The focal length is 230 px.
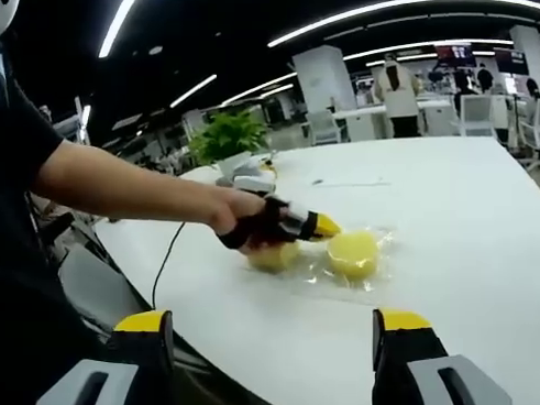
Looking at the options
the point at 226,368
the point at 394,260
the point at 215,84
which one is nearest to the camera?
the point at 226,368

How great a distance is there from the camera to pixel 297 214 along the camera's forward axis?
0.340 m

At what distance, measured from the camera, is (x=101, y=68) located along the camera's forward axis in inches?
98.12

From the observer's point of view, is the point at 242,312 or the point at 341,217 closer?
the point at 242,312

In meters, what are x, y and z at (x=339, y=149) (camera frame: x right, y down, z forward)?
(0.346, -0.269, 1.110)

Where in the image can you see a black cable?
[167, 255]

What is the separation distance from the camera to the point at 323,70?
4725 millimetres

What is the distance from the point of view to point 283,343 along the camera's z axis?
24.5 centimetres

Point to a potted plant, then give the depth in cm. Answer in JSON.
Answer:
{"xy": [231, 132], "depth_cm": 95.4}

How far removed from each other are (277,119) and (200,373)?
18.936 ft

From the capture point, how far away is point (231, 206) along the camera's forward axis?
0.316 metres

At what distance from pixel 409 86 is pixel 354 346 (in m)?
2.780

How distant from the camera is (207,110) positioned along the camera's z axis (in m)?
5.267

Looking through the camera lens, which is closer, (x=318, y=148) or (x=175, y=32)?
(x=318, y=148)

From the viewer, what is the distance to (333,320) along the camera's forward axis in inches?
10.05

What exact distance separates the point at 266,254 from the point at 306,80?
562.7 cm

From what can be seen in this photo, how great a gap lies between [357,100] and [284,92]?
1.853m

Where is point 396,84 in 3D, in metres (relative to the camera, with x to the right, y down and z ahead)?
(1.423, -1.357, 2.109)

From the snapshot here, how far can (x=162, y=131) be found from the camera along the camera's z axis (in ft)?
16.327

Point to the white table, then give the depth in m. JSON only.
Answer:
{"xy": [467, 204], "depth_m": 0.355}
